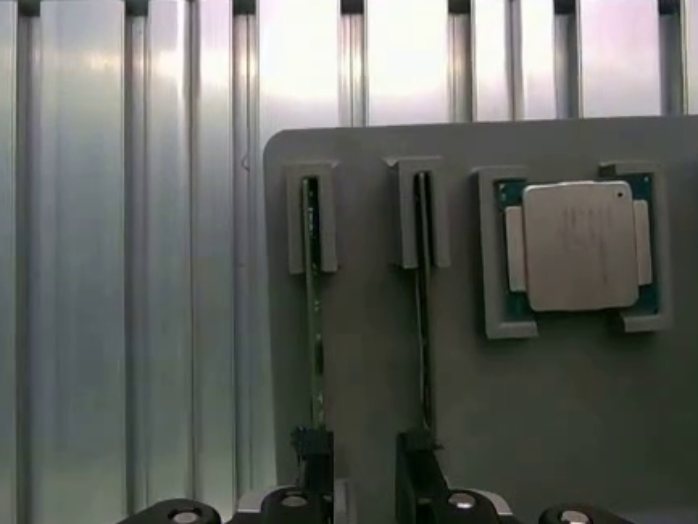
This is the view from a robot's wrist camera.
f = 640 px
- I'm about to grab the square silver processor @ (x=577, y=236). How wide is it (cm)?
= 4.8
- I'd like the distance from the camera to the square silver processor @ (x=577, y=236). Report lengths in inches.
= 8.4
